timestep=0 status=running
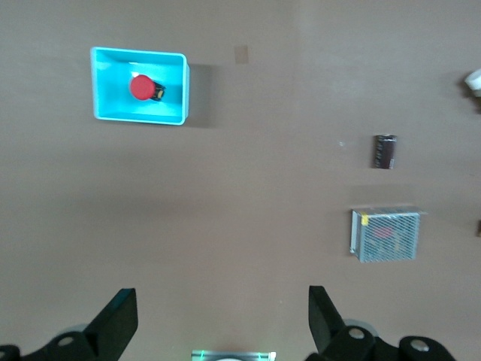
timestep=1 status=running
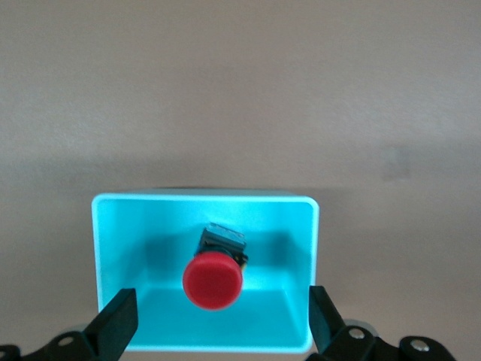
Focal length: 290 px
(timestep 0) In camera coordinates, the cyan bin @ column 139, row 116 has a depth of 51.0 cm.
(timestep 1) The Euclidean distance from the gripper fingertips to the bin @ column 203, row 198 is 5.9 cm.
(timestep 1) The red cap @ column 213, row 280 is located 2.0 cm from the end effector's fingertips.
